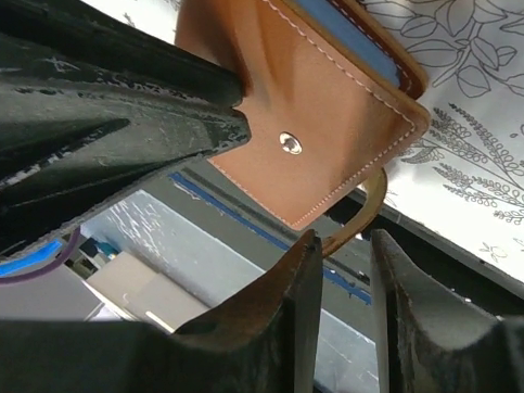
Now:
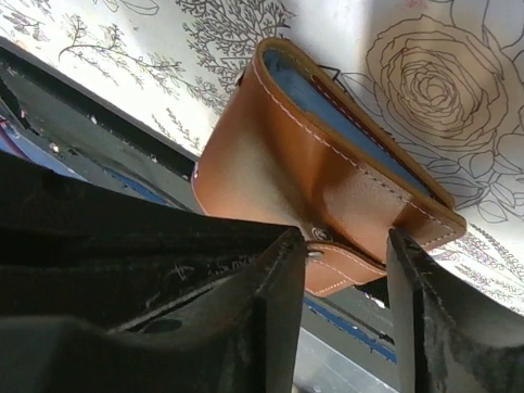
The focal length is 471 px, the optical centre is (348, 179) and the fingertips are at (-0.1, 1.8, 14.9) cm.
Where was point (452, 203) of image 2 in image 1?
[427, 80]
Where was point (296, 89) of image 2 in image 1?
out of view
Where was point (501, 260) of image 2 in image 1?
[484, 148]
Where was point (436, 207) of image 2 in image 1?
[398, 95]
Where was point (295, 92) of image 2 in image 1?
out of view
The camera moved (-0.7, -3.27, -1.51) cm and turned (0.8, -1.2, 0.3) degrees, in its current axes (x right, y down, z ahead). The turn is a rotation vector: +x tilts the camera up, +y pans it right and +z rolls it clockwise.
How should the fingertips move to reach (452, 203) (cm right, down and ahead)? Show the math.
In image 1: (427, 80)
Lens distortion: small
With the camera's turn undone = (427, 80) rotated by (-0.8, 1.2, -0.3) degrees = (436, 86)
Disparity in y = 86 - 203 = -117 px
Pixels from centre = 86 - 179 = -93 px
Depth = (focal length · move down - pixels from centre · move ahead) / disparity = (471 · (-3.27) - (-93) · (-1.51)) / (-117) = (-1540.17 - 140.43) / (-117) = -1680.6 / (-117) = 14.4 cm
Right of the camera = (x - centre x) · depth / focal length = (452 - 348) · 14.4 / 471 = 3.2 cm
Down from the camera = (y - centre y) · depth / focal length = (203 - 179) · 14.4 / 471 = 0.7 cm
From the fingertips = (right, down, depth) - fingertips = (3.2, 0.7, 14.4) - (-0.1, 1.8, 14.9) = (3.3, -1.1, -0.5) cm
Is that point where the fingertips would close? maybe
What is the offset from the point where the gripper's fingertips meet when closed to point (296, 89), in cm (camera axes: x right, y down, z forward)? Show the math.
In image 1: out of view, so can't triangulate
Depth by eye ≈ 13.1 cm
Right of the camera = (x - centre x) · depth / focal length = (296 - 348) · 13.1 / 471 = -1.4 cm
Down from the camera = (y - centre y) · depth / focal length = (89 - 179) · 13.1 / 471 = -2.5 cm
From the fingertips = (right, down, depth) - fingertips = (-1.4, -2.5, 13.1) - (-0.1, 1.8, 14.9) = (-1.3, -4.3, -1.8) cm
Is that point where the fingertips would close? no
